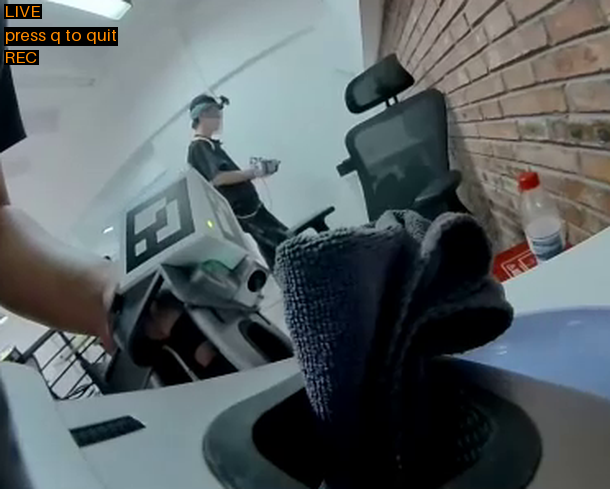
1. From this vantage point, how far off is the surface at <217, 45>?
Approximately 2023 millimeters
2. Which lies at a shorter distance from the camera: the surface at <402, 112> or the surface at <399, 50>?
The surface at <402, 112>
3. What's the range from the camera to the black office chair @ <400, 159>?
Approximately 904 millimeters
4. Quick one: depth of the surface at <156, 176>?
Approximately 2731 millimeters
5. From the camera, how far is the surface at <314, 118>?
Approximately 2157 millimeters
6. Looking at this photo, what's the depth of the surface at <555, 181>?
Approximately 324 millimeters
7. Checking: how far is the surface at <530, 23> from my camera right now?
Approximately 199 millimeters
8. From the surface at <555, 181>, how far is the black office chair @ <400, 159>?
Approximately 630 millimeters
